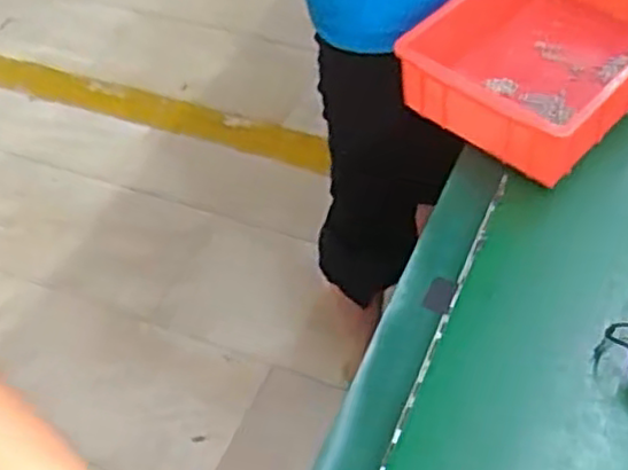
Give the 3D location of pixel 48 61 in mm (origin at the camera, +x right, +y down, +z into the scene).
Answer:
(-697, -460, 2116)

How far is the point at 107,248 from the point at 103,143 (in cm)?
32.8

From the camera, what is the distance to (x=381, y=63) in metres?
0.864

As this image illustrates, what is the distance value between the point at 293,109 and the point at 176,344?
765mm

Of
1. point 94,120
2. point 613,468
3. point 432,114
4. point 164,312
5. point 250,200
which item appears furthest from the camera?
point 94,120

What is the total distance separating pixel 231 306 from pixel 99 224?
0.366m

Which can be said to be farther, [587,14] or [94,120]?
[94,120]

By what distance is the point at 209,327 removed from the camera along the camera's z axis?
5.034 feet

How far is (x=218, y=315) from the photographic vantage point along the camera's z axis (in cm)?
155.4

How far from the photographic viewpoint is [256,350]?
1.493 metres

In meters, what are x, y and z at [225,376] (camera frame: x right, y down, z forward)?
(-0.165, 0.267, 1.481)

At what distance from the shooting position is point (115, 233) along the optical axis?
5.528ft

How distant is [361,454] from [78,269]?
115.5 centimetres

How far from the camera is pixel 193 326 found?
153.6 cm

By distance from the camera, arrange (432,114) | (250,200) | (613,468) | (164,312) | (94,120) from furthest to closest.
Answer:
(94,120) > (250,200) > (164,312) > (432,114) > (613,468)

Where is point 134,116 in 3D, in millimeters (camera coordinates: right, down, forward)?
(-439, -293, 1955)

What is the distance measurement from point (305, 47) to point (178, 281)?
2.456ft

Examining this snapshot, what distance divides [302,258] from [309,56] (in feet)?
2.053

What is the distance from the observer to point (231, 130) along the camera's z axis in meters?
1.882

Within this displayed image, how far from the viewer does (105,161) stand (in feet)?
5.987

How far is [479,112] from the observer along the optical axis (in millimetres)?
714

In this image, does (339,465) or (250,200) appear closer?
(339,465)

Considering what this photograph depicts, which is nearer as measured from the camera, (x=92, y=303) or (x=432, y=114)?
(x=432, y=114)
